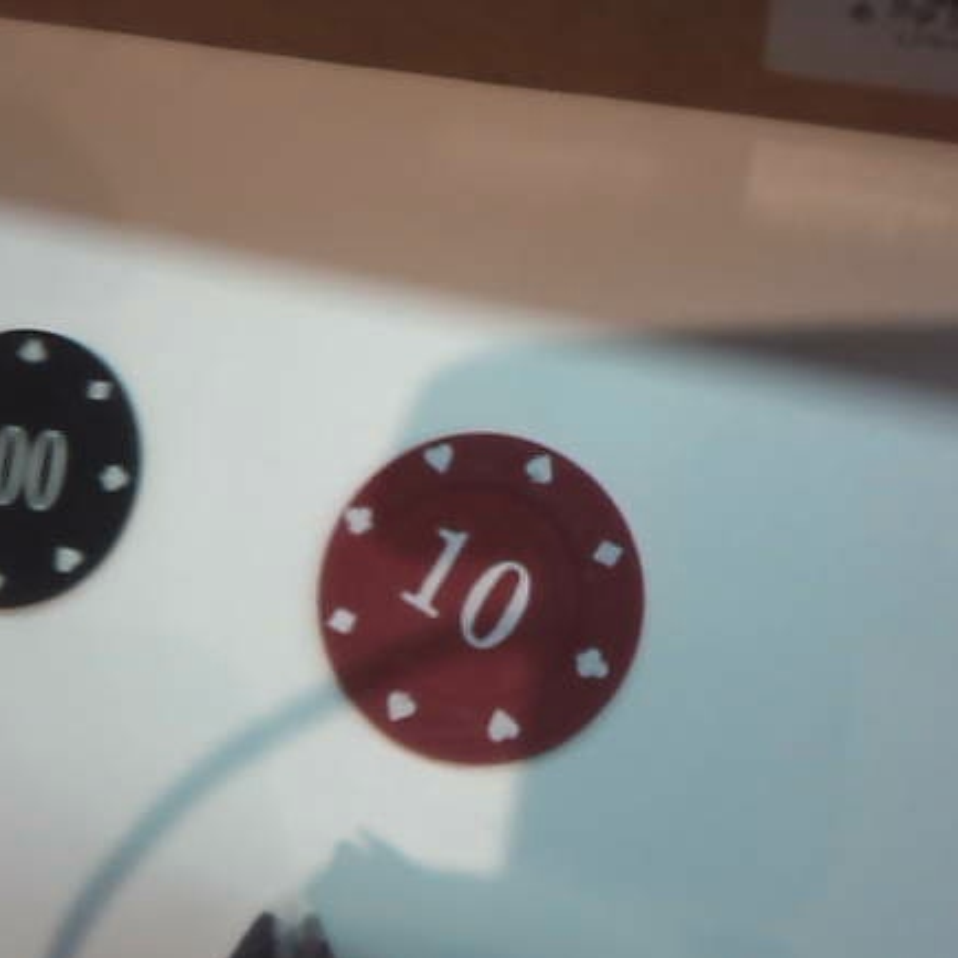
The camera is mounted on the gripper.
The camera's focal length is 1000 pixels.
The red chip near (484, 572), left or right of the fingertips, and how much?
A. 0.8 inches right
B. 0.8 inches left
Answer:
A
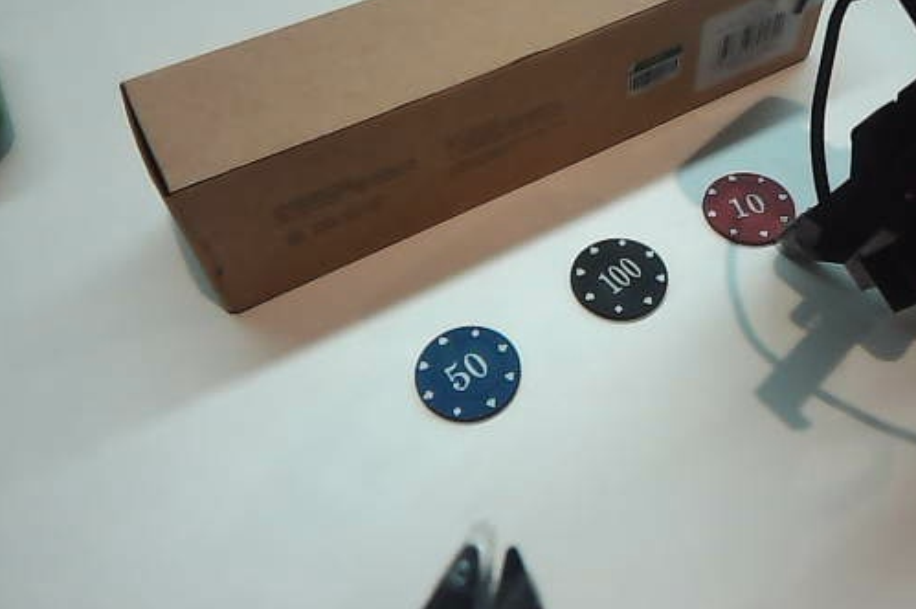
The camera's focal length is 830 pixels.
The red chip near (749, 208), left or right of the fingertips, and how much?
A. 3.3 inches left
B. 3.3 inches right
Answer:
B
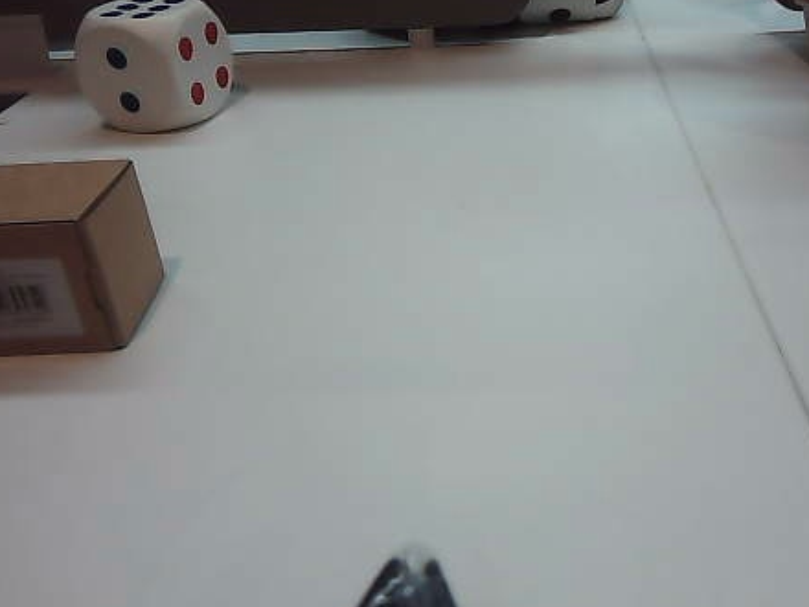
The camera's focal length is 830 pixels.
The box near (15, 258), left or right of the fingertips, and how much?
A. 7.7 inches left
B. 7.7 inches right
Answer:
A
